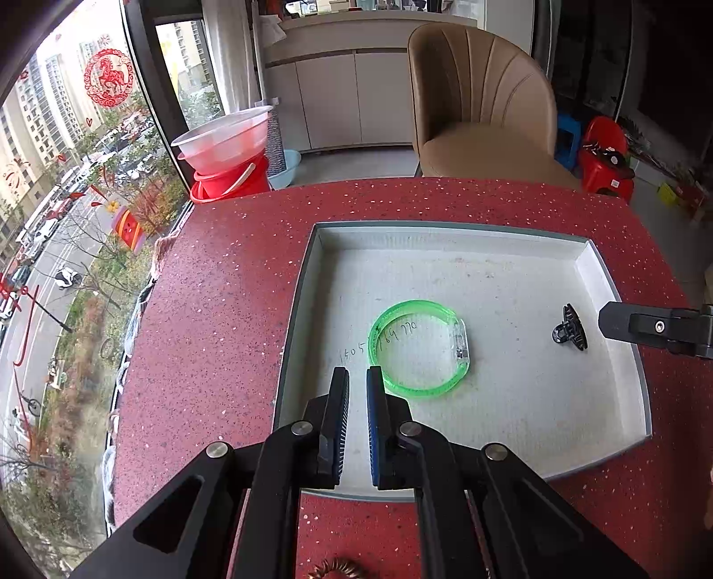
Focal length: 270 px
Need the closer of the spot at x=313, y=110 and the spot at x=206, y=315 to the camera.
the spot at x=206, y=315

Need the closer of the spot at x=566, y=244 and the spot at x=387, y=443 to the camera.
the spot at x=387, y=443

Need the closer of the spot at x=416, y=230 and the spot at x=397, y=114 to the camera.
the spot at x=416, y=230

Depth of the spot at x=130, y=298 from the viewer?
26.8 inches

In three-dimensional space, how far apart are the spot at x=387, y=443 and the spot at x=566, y=244?
10.9 inches

how far between the spot at x=130, y=298 and the spot at x=397, y=114
58.7 inches

Kindly provide the distance between the spot at x=313, y=110 and the spot at x=206, y=315.
55.3 inches

